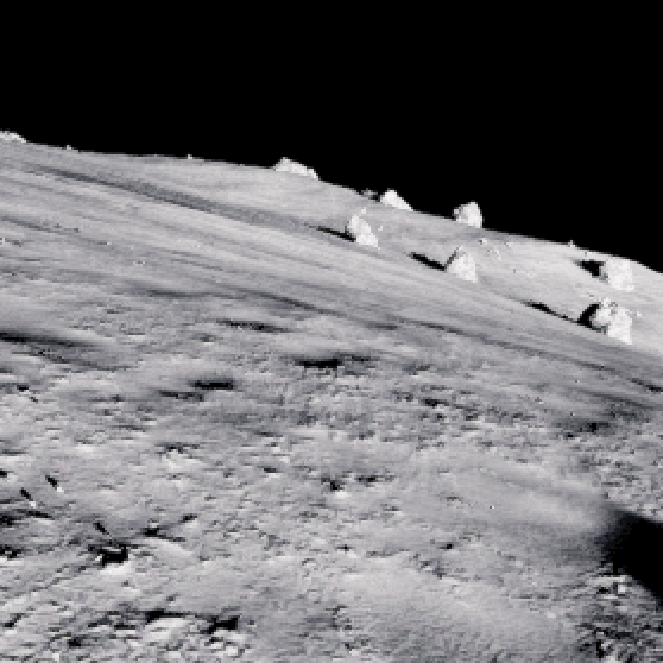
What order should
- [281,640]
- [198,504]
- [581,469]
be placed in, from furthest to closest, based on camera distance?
[581,469] → [198,504] → [281,640]

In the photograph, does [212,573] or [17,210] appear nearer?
[212,573]

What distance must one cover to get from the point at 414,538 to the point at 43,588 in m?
1.63

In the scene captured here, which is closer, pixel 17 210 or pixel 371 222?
pixel 17 210

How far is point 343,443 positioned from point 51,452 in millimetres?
1682

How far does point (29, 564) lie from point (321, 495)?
4.80 ft

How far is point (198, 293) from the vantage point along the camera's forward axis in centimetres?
788

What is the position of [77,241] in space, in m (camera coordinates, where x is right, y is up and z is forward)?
(-3.26, 1.14, 9.67)

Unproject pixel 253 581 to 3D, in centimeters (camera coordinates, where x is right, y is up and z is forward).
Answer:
(-29, -91, 273)

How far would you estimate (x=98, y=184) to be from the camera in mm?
20319

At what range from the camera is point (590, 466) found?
16.6 ft

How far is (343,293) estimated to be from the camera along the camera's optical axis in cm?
1142

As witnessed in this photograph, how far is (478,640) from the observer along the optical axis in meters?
2.69

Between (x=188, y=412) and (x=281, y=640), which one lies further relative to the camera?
(x=188, y=412)

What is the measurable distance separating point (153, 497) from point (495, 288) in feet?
175

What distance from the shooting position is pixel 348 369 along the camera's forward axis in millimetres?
6166

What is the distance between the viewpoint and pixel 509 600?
9.94 ft

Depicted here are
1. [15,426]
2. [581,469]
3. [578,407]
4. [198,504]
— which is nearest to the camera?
[198,504]

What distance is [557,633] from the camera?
2.86 m

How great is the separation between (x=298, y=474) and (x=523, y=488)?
1386 mm

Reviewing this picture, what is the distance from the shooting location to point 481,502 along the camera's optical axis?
399 centimetres

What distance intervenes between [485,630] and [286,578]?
2.46 feet

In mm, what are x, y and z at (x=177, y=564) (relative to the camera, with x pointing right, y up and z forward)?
(-562, -847, 2727)
